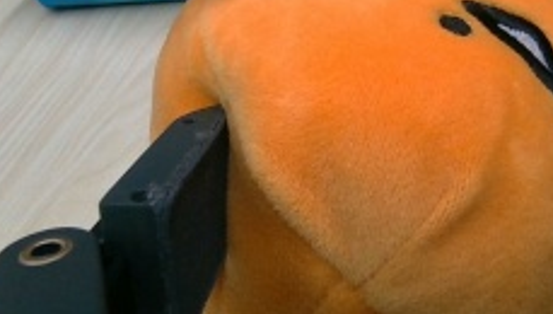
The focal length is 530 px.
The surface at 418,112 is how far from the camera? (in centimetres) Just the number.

7.0

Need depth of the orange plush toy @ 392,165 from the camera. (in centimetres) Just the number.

6.9

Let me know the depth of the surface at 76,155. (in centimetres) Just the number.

25.1

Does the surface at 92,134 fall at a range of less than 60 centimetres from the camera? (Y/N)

Y

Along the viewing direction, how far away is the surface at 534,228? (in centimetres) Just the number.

6.8

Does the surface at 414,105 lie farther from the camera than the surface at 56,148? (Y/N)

N

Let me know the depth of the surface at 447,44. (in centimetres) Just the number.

7.6

